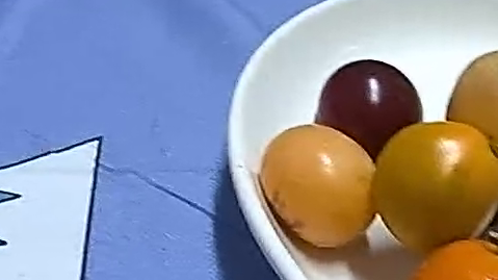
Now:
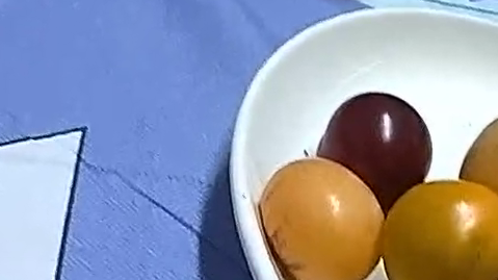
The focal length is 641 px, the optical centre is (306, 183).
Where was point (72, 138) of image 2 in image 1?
[89, 147]
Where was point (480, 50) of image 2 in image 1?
[471, 15]
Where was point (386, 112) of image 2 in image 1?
[372, 77]
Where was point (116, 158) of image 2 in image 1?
[132, 159]
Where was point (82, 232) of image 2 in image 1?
[104, 227]
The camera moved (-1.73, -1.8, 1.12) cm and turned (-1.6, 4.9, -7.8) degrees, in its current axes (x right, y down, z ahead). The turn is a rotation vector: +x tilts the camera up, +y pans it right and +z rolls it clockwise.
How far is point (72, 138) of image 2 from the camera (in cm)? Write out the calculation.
Match in image 1: (89, 147)
Lens distortion: too large to triangulate
Depth by eye ≈ 23.0 cm
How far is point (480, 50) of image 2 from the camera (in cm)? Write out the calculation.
Match in image 1: (471, 15)
Lens distortion: too large to triangulate
Depth by eye ≈ 30.3 cm
